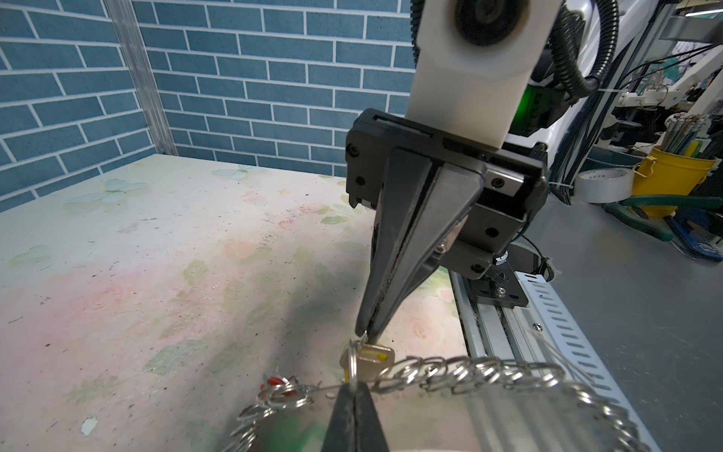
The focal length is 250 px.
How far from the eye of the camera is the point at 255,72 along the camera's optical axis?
1.906 ft

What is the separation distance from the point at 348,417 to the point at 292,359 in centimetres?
18.6

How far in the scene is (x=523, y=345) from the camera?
27.5cm

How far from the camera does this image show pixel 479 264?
13.8 centimetres

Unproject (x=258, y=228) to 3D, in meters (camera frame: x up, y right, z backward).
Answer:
(0.028, -0.152, -0.415)

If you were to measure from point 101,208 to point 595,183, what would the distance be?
3.168 feet

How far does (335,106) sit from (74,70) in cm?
51.3

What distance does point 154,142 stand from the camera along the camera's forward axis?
0.683 metres

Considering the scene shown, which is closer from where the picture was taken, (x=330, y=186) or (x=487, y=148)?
(x=487, y=148)

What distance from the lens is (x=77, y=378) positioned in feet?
0.714

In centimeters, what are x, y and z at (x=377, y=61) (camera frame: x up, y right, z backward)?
(36.3, 5.4, -53.2)

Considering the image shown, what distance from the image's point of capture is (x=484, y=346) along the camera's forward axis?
0.912 ft

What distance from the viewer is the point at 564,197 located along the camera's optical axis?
0.578 meters

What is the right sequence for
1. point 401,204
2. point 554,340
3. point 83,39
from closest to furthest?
point 401,204, point 554,340, point 83,39

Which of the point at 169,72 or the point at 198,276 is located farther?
the point at 169,72

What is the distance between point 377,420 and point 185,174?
65.4cm

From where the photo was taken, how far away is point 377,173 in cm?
13.1

